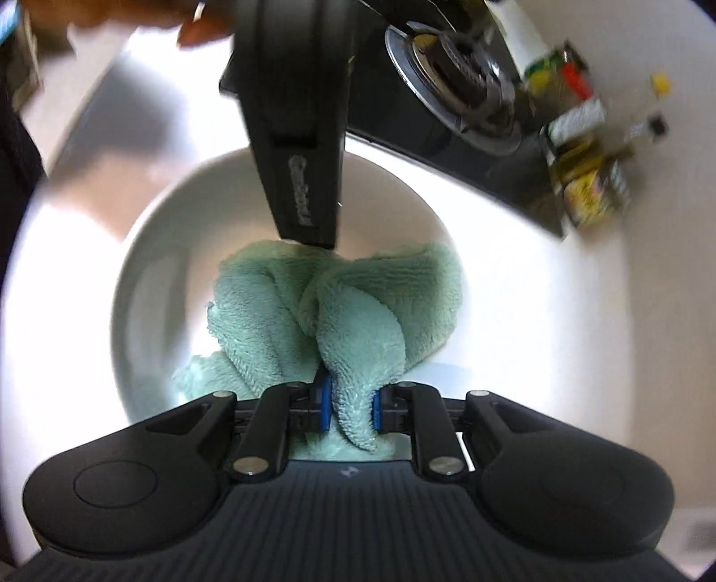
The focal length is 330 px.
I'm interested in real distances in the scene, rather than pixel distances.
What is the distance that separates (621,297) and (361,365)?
45.6cm

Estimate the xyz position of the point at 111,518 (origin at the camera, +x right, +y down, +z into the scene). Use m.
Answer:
(-0.038, 0.036, 0.033)

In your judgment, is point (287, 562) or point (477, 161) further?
point (477, 161)

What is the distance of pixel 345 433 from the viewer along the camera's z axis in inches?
4.07

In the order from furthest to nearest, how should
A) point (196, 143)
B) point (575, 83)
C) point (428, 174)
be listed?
point (575, 83), point (428, 174), point (196, 143)

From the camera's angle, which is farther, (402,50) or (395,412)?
(402,50)

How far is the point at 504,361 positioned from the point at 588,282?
0.237m

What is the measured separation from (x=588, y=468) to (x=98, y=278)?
9.29 inches

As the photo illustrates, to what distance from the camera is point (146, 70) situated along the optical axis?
19.1 centimetres

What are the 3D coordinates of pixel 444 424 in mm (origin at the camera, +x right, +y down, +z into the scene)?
(23, 32, 73)

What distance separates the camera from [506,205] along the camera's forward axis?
329mm

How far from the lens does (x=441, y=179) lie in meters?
0.294

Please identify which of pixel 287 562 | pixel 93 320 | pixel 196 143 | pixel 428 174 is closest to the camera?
pixel 287 562

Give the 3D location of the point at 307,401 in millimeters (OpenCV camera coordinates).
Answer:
(-13, 35, 98)

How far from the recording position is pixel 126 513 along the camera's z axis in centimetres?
3.5

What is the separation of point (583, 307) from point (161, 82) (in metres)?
0.535

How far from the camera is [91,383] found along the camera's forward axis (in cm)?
15.0

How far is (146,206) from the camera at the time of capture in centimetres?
18.3

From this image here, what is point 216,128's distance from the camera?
21.1 cm

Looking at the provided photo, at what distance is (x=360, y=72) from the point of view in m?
0.275

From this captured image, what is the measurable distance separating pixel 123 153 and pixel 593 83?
68.3 cm

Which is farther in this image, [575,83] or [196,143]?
[575,83]

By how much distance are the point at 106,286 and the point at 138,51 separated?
8.14 inches
